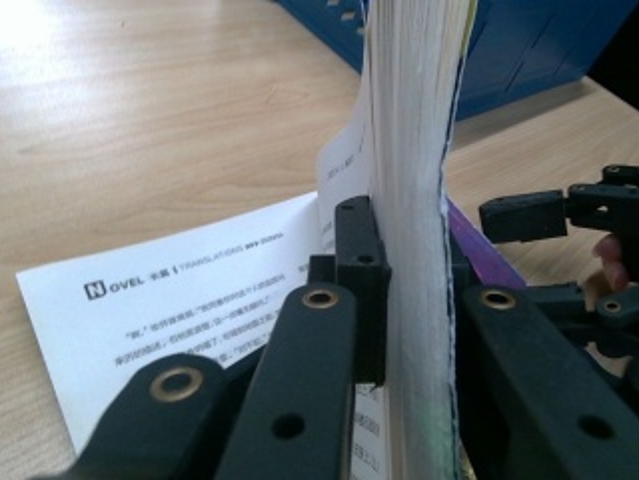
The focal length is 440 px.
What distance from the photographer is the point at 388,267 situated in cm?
8.3

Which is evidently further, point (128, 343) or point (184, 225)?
point (184, 225)

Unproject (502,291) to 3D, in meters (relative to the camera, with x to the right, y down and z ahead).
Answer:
(0.033, 0.009, 0.075)

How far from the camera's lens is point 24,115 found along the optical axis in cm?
21.2

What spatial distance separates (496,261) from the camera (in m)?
0.205

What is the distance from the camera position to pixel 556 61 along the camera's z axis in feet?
1.097

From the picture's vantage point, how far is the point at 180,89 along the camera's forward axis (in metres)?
0.250

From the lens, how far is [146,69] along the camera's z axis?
10.04 inches

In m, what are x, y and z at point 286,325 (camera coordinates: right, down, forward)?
(-0.005, 0.013, 0.069)

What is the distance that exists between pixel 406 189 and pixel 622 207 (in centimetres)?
15.8

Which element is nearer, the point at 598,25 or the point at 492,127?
the point at 492,127

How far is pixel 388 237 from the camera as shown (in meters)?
0.085

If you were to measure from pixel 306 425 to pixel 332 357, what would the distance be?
0.041 ft

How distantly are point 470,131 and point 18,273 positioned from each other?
0.871ft

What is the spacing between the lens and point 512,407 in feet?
0.178

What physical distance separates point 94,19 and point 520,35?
266 millimetres

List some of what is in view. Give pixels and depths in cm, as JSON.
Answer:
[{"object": "loose white sheet", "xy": [182, 309], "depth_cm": 16.5}]

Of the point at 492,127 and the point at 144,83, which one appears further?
the point at 492,127
